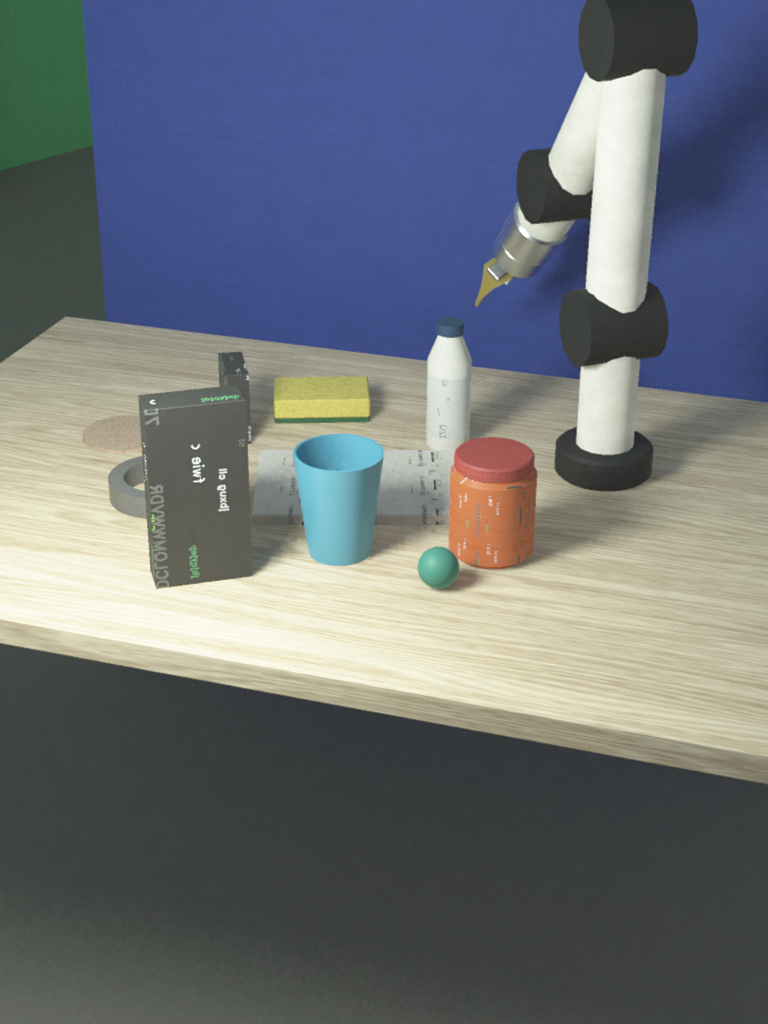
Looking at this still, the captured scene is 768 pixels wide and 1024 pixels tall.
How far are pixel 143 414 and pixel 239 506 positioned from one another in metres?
0.131

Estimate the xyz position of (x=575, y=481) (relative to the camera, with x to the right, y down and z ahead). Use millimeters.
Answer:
(204, -33, 1765)

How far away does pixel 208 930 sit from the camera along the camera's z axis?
2.036 metres

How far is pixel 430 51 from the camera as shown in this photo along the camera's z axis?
6.746 feet

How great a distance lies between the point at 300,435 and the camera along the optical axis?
1.885 metres

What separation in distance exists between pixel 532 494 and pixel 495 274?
1.440 ft

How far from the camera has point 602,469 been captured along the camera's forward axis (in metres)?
1.745

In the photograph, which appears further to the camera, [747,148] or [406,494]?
[747,148]

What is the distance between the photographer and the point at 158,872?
6.999ft

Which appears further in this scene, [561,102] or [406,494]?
[561,102]

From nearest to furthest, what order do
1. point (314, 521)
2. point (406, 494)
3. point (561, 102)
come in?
1. point (314, 521)
2. point (406, 494)
3. point (561, 102)

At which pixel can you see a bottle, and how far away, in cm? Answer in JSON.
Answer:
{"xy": [448, 387], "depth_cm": 181.4}

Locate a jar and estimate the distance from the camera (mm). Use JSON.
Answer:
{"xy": [492, 503], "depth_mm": 1568}

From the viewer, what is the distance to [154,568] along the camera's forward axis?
1562 mm

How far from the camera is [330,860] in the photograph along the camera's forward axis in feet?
7.074

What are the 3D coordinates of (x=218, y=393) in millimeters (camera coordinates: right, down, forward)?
(-152, -109, 1521)

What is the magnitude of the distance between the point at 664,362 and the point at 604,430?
426mm

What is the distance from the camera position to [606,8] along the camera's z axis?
5.062 ft

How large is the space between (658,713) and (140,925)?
911mm
